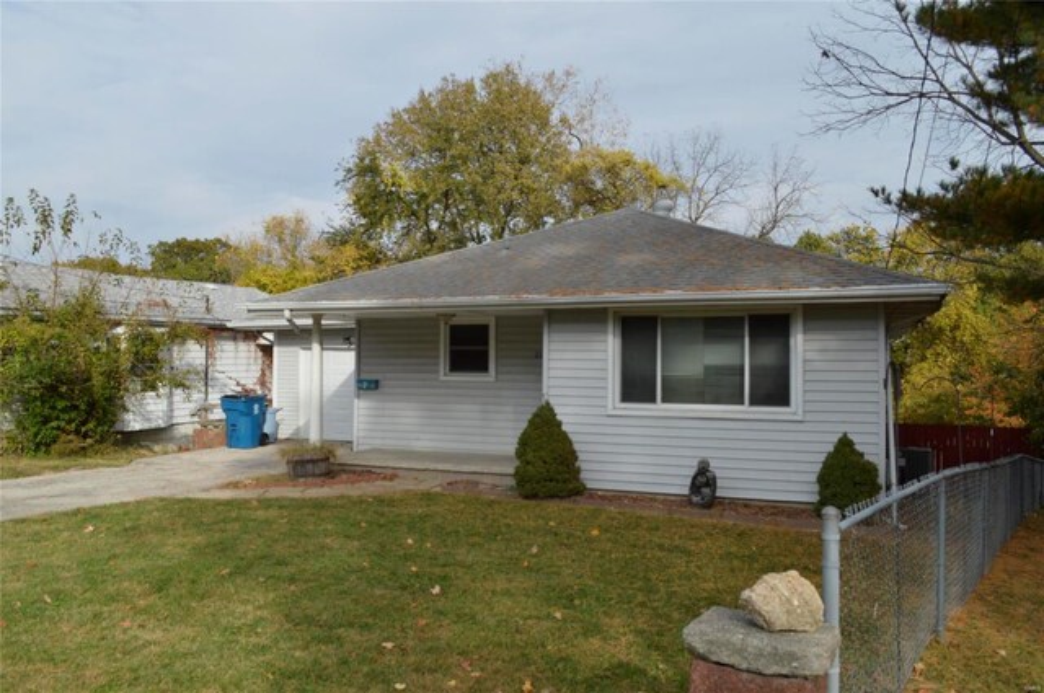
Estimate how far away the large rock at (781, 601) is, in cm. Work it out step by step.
Edges: (738, 601), (822, 601)
True span ~ 30.3 cm
Span in pixels = 822 - 738 = 84 px
Focal length ~ 720 px
Depth = focal length * true span / span in pixels = 720 * 30.3 / 84 = 259.7 cm
